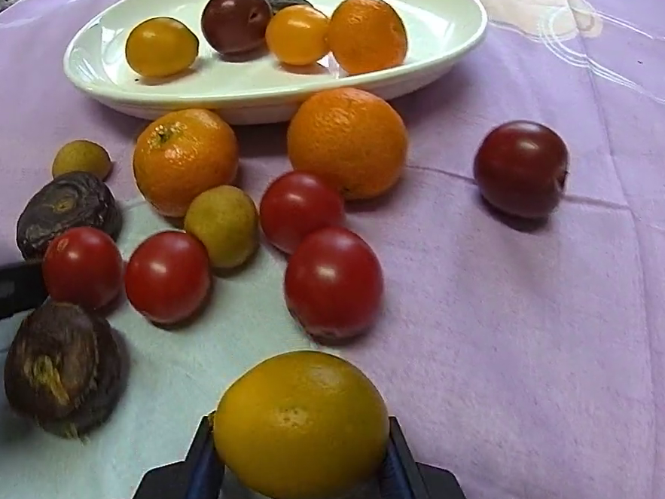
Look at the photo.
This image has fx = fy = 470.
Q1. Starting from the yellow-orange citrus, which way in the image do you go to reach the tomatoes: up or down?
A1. up

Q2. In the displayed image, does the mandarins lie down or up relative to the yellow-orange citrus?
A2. up

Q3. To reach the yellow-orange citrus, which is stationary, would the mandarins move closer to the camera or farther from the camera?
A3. closer

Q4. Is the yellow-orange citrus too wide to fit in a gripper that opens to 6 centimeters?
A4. nope

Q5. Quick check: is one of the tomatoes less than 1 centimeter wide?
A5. nope

